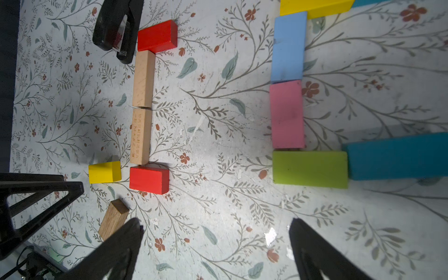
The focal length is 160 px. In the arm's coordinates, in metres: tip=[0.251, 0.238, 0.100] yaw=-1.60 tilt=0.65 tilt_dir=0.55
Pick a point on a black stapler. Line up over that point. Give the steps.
Black stapler: pixel (115, 31)
Spot straight below the gripper: (248, 190)
Offset right in the picture ≈ -0.181 m
Offset up in the picture ≈ 0.200 m
Picture right, in the arm's axes = (cos(yaw), sin(yaw)) = (cos(-1.60), sin(-1.60)) = (-0.029, -1.000)
Picture up, in the arm's axes = (-sin(yaw), cos(yaw)) = (1.000, -0.029)
Move = offset right · picture right + offset up · picture up = -0.181 · (-0.029, -1.000) + 0.200 · (1.000, -0.029) = (0.205, 0.175) m
Goal = tip + move = (0.251, 0.238) + (0.205, 0.175) = (0.456, 0.413) m
Distance to move = √(0.205² + 0.175²) = 0.270 m
Lined up to begin with (within 0.02 m)? 0.270 ≥ 0.02, so no
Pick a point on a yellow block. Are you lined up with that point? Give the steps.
Yellow block: pixel (105, 172)
Spot straight below the gripper: (248, 190)
Offset right in the picture ≈ -0.227 m
Offset up in the picture ≈ 0.008 m
Picture right, in the arm's axes = (cos(yaw), sin(yaw)) = (cos(-1.60), sin(-1.60)) = (-0.029, -1.000)
Picture up, in the arm's axes = (-sin(yaw), cos(yaw)) = (1.000, -0.029)
Move = offset right · picture right + offset up · picture up = -0.227 · (-0.029, -1.000) + 0.008 · (1.000, -0.029) = (0.015, 0.227) m
Goal = tip + move = (0.251, 0.238) + (0.015, 0.227) = (0.266, 0.465) m
Distance to move = √(0.015² + 0.227²) = 0.227 m
Lined up (within 0.02 m)? 0.227 ≥ 0.02, so no
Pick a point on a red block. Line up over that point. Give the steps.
Red block: pixel (157, 38)
Spot straight below the gripper: (248, 190)
Offset right in the picture ≈ -0.119 m
Offset up in the picture ≈ 0.186 m
Picture right, in the arm's axes = (cos(yaw), sin(yaw)) = (cos(-1.60), sin(-1.60)) = (-0.029, -1.000)
Picture up, in the arm's axes = (-sin(yaw), cos(yaw)) = (1.000, -0.029)
Move = offset right · picture right + offset up · picture up = -0.119 · (-0.029, -1.000) + 0.186 · (1.000, -0.029) = (0.189, 0.114) m
Goal = tip + move = (0.251, 0.238) + (0.189, 0.114) = (0.440, 0.352) m
Distance to move = √(0.189² + 0.114²) = 0.221 m
Lined up to begin with (within 0.02 m)? 0.221 ≥ 0.02, so no
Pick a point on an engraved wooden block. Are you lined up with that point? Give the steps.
Engraved wooden block: pixel (142, 115)
Spot straight below the gripper: (248, 190)
Offset right in the picture ≈ -0.148 m
Offset up in the picture ≈ 0.089 m
Picture right, in the arm's axes = (cos(yaw), sin(yaw)) = (cos(-1.60), sin(-1.60)) = (-0.029, -1.000)
Picture up, in the arm's axes = (-sin(yaw), cos(yaw)) = (1.000, -0.029)
Move = offset right · picture right + offset up · picture up = -0.148 · (-0.029, -1.000) + 0.089 · (1.000, -0.029) = (0.093, 0.145) m
Goal = tip + move = (0.251, 0.238) + (0.093, 0.145) = (0.344, 0.383) m
Distance to move = √(0.093² + 0.145²) = 0.172 m
Lined up (within 0.02 m)? 0.172 ≥ 0.02, so no
